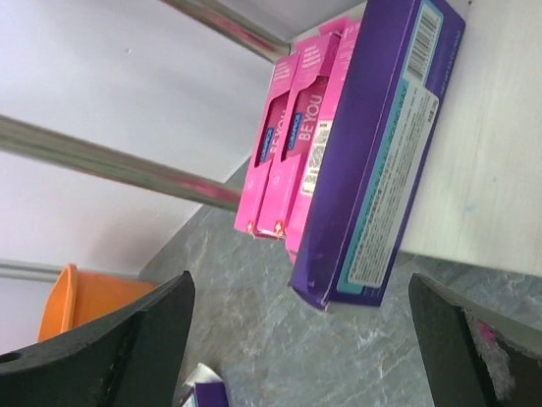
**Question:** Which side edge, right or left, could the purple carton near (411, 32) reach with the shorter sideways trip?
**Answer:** Right.

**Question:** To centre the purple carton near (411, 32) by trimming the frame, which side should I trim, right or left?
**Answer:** Left.

